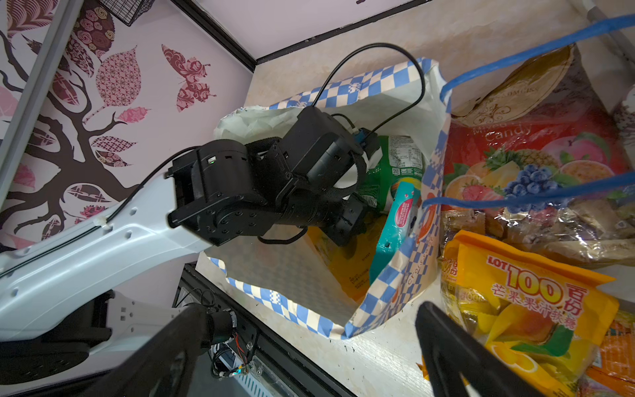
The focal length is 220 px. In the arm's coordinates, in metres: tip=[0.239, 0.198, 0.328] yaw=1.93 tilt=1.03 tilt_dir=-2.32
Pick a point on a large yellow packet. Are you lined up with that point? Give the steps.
Large yellow packet: pixel (528, 303)
Spot straight below the gripper: (378, 303)
Error right in the image ≈ 0.093 m
Error up in the image ≈ -0.004 m
Image right, in the arm's axes = (cos(yaw), sin(yaw)) = (cos(1.93), sin(1.93)) = (-0.352, 0.936)
Image up, in the arm's axes = (-sin(yaw), cos(yaw)) = (-0.936, -0.352)
Move = error right × image right + error up × image up = 0.093 × (-0.352, 0.936) + (-0.004) × (-0.936, -0.352) = (-0.029, 0.088) m
New position = tip + move = (0.239, 0.198) + (-0.029, 0.088) = (0.210, 0.286) m
Length of the move = √((-0.029)² + 0.088²) = 0.093 m
Lined up (within 0.02 m)? 0.093 ≥ 0.02, so no
